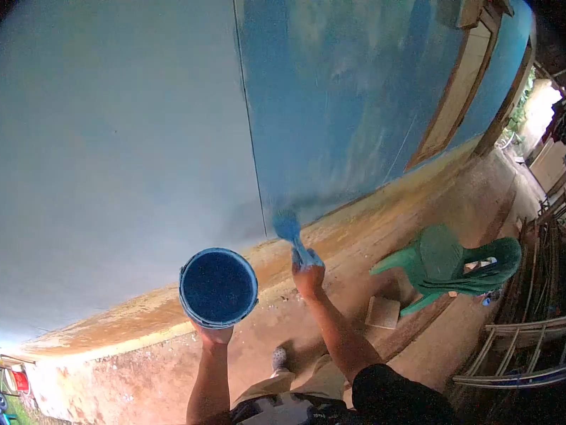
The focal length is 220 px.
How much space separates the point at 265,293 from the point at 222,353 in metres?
0.935

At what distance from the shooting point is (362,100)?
408 millimetres

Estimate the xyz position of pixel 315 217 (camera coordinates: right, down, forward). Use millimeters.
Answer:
(118, 17, 771)

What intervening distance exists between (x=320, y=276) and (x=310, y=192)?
0.781ft

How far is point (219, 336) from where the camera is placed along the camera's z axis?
0.451 m

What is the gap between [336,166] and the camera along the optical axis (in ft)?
1.898

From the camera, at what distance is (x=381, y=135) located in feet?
1.811

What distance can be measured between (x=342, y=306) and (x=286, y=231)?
1.087 meters

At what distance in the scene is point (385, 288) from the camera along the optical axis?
1394mm

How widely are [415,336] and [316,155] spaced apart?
1619mm

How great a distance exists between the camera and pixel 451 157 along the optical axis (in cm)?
117.4

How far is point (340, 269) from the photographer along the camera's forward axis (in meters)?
1.495

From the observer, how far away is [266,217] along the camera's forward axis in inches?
23.66

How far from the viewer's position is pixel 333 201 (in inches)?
29.38

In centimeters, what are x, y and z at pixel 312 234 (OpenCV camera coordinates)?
(12.2, 9.0, 90.1)

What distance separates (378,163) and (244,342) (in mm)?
1262

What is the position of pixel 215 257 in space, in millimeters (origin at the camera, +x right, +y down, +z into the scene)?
(-134, 87, 408)
